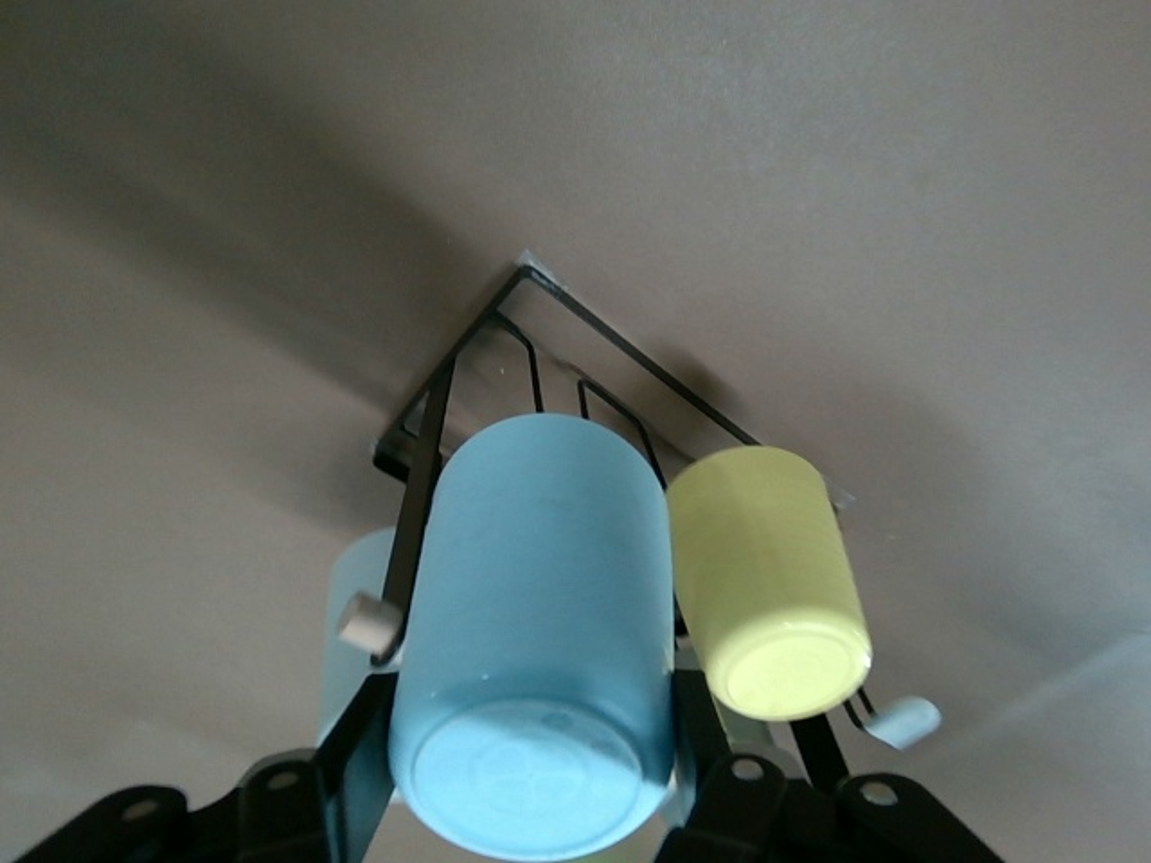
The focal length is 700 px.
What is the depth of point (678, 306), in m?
0.338
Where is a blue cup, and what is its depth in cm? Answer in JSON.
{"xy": [535, 630], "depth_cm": 13.1}
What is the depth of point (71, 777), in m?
0.497
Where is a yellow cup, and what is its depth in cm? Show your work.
Pixel: (770, 579)
Edge pixels: (724, 450), (804, 717)
Size in the image = √((804 - 724)² + (717 - 450)²) = 279 px
Physical size ≈ 10.6 cm
Depth = focal length × physical size / size in the image = 700 × 10.6 / 279 = 26.6 cm
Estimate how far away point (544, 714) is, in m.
0.125
